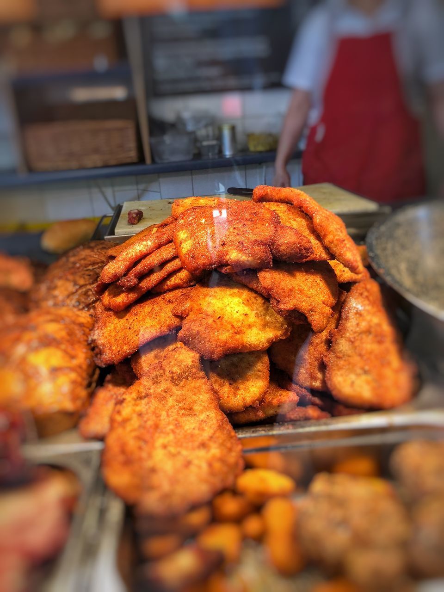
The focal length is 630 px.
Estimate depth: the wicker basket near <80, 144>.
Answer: The wicker basket near <80, 144> has a depth from the camera of 225.3 cm.
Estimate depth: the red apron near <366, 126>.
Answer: The red apron near <366, 126> has a depth from the camera of 235.5 cm.
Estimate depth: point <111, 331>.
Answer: Point <111, 331> has a depth from the camera of 265.1 cm.
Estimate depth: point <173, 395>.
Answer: Point <173, 395> has a depth from the camera of 260.4 cm.
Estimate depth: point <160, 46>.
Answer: Point <160, 46> has a depth from the camera of 213.6 cm.
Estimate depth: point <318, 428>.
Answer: Point <318, 428> has a depth from the camera of 250.2 cm.
